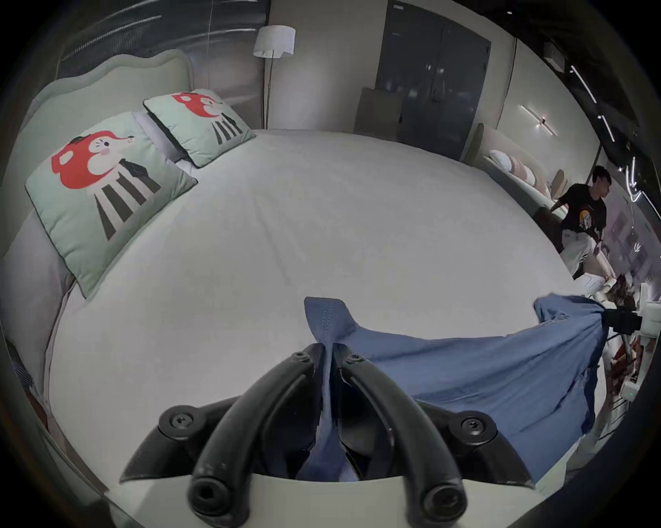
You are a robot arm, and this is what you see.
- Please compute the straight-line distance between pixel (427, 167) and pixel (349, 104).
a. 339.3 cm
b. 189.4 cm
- b
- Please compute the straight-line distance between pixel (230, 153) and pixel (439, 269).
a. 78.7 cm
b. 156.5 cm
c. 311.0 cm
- a
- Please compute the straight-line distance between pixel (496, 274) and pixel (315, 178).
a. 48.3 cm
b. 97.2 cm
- a
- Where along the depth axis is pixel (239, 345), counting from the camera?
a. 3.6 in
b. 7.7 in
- b
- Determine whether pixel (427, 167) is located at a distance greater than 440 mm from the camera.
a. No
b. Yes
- b
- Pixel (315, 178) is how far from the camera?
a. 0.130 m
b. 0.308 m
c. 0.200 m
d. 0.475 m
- d
